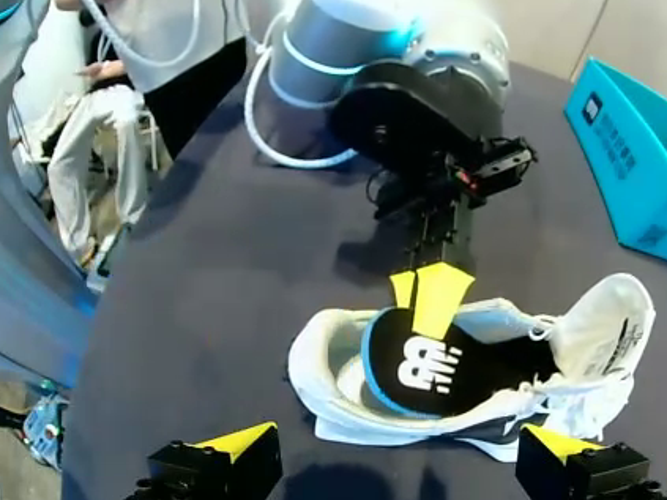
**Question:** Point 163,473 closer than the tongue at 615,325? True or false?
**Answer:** true

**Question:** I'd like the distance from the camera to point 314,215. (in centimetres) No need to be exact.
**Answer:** Maybe 36 centimetres.

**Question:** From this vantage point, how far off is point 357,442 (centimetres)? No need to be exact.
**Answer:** Maybe 23 centimetres.

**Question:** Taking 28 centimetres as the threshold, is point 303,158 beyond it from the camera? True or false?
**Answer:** true

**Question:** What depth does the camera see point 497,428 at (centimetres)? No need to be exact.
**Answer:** That's 17 centimetres.

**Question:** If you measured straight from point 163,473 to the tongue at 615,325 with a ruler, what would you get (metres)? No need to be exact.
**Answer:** About 0.20 metres apart.

